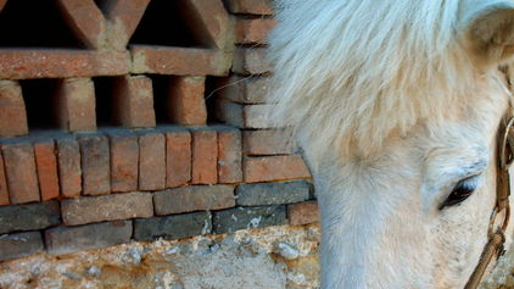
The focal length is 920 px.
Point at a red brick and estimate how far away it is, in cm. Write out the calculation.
Position in the image: (179, 61)
Endpoints: (132, 59), (230, 64)
Size in pixels = √((230 - 132)² + (64 - 59)²) = 98 px
Actual size ≈ 21.2 cm
Depth = focal length × actual size / size in pixels = 920 × 21.2 / 98 = 199.0 cm
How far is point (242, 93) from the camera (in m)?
2.029
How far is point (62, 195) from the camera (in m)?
1.859
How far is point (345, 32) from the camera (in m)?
1.431
